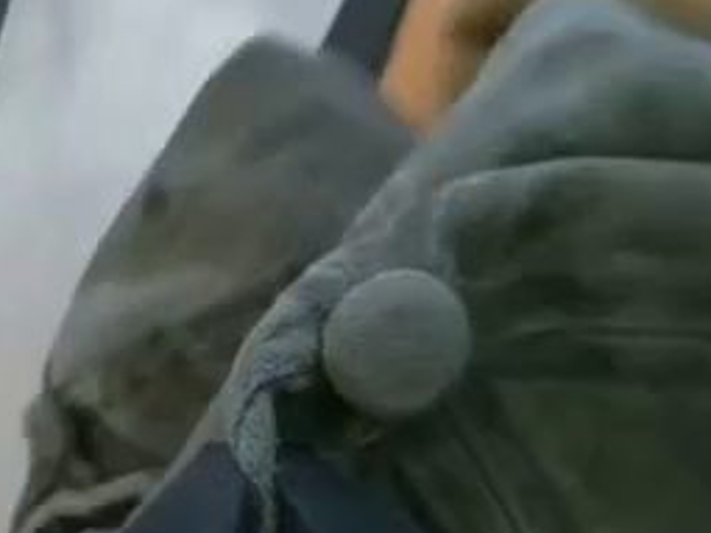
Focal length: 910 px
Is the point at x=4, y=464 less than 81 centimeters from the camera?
no
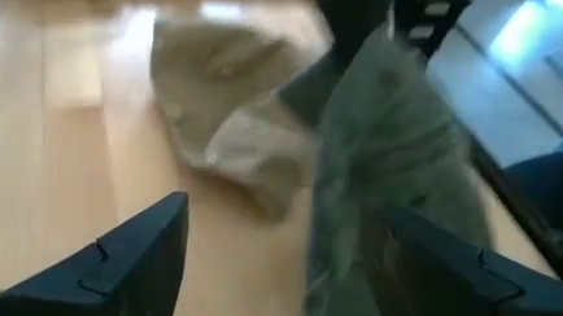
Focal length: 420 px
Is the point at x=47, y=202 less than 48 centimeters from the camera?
yes
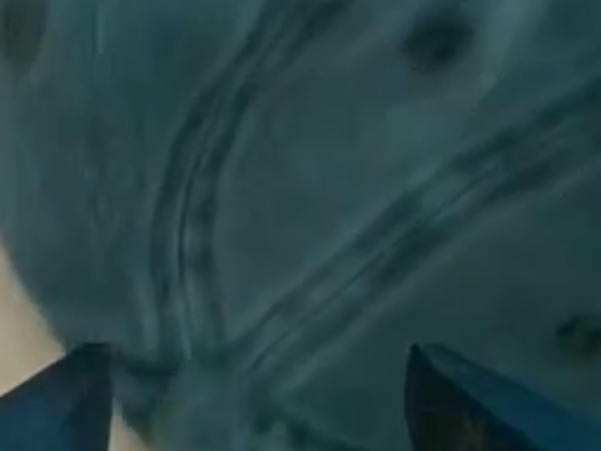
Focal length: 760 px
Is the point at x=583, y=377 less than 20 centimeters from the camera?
yes
